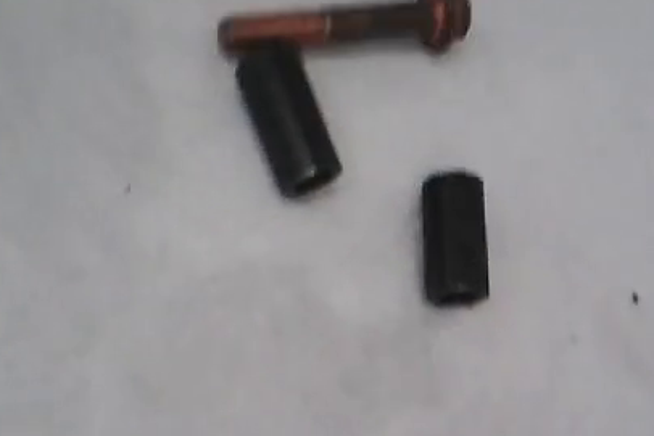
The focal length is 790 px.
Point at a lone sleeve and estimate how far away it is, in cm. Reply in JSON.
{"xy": [458, 240], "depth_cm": 22.1}
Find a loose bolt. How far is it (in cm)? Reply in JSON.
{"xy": [348, 20], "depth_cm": 22.3}
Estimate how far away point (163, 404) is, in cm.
19.4
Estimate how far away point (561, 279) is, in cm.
25.3
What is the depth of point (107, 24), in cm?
20.6
